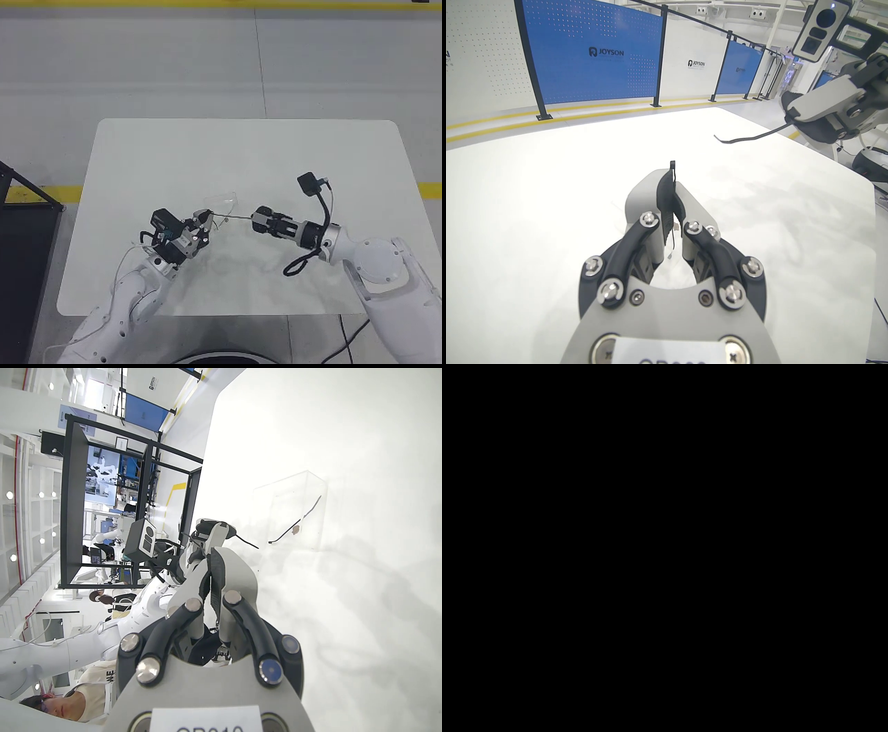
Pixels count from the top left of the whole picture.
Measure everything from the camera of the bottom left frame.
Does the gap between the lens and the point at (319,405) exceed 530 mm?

no

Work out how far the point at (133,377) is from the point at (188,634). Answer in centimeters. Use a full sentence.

The actual distance between the point at (133,377) and the point at (188,634) is close to 418.9 cm.

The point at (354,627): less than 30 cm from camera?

yes

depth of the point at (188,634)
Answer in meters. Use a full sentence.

In camera coordinates, the point at (188,634) has a depth of 0.079 m.

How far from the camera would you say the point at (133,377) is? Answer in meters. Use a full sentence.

The range from the camera to the point at (133,377) is 2.647 m.

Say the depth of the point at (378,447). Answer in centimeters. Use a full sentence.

From the viewpoint of this photo, the point at (378,447) is 16.0 cm away.

